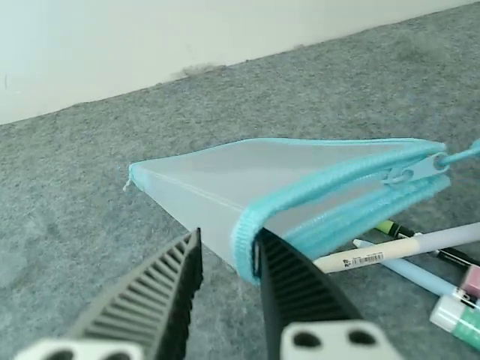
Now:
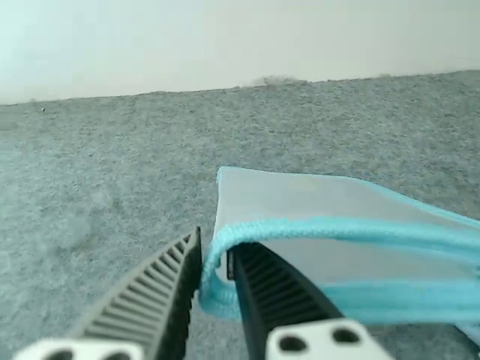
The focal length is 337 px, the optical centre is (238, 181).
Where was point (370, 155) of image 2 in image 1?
[293, 126]
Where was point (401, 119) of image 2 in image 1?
[318, 86]
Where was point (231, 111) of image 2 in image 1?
[156, 109]
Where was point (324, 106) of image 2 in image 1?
[245, 87]
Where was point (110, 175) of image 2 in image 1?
[41, 200]
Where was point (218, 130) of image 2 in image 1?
[145, 131]
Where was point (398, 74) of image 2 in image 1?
[310, 42]
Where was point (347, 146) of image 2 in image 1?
[271, 122]
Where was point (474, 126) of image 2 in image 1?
[384, 79]
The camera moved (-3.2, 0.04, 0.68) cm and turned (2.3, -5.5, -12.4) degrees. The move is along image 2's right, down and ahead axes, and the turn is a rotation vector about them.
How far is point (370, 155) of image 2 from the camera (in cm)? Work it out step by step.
Match in image 1: (293, 126)
Lens distortion: small
With the camera's turn undone = (293, 126) rotated by (-2.3, 5.5, 12.4) degrees = (336, 155)
Parallax in x = 336 - 370 = -34 px
Pixels from centre = 336 - 238 = 98 px
Depth = (focal length * move right - pixels from centre * move ahead) / parallax = (337 * (-3.2) - 98 * 0.68) / (-34) = (-1078.4 - 66.64) / (-34) = -1145.04 / (-34) = 33.7 cm
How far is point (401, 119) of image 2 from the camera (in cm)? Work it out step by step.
Match in image 1: (318, 86)
Lens distortion: small
With the camera's turn undone = (318, 86) rotated by (-2.3, 5.5, 12.4) degrees = (370, 121)
Parallax in x = 370 - 401 = -31 px
Pixels from centre = 370 - 238 = 132 px
Depth = (focal length * move right - pixels from centre * move ahead) / parallax = (337 * (-3.2) - 132 * 0.68) / (-31) = (-1078.4 - 89.76) / (-31) = -1168.16 / (-31) = 37.7 cm
